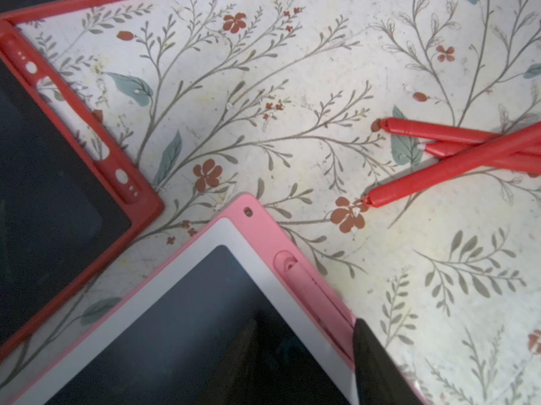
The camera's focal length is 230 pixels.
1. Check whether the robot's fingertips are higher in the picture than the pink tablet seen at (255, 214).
No.
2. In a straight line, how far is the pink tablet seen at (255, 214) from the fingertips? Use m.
Something like 0.052 m.
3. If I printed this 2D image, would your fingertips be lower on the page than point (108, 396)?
No.
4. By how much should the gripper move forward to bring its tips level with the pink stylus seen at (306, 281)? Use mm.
That'd be 15 mm.
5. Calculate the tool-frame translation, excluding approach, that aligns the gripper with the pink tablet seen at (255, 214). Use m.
It's 0.022 m to the left and 0.033 m up in the gripper's frame.
